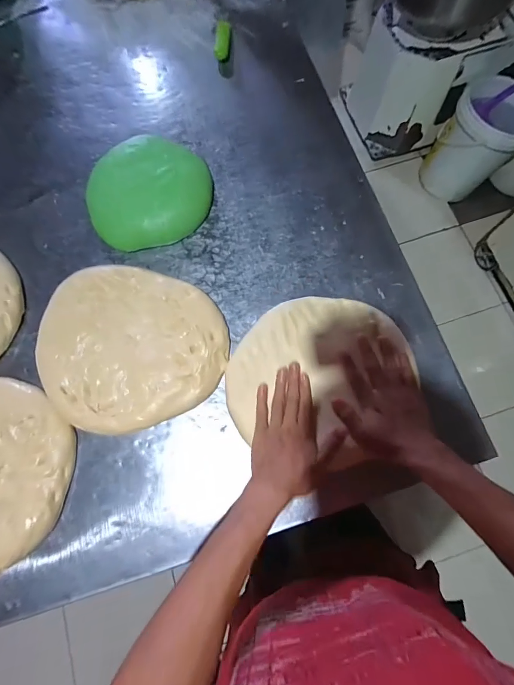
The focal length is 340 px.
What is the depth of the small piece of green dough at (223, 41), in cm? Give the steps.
Edge pixels: (224, 20), (220, 62)
Actual span ≈ 8.6 cm
Span in pixels = √((224 − 220)² + (62 − 20)²) = 42 px
Distance from the camera = focal length × actual span / span in pixels = 340 × 8.6 / 42 = 69.6 cm
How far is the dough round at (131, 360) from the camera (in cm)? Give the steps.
Edge pixels: (35, 349), (229, 349)
Actual span ≈ 30.9 cm
Span in pixels = 229 − 35 = 194 px
Distance from the camera = focal length × actual span / span in pixels = 340 × 30.9 / 194 = 54.2 cm
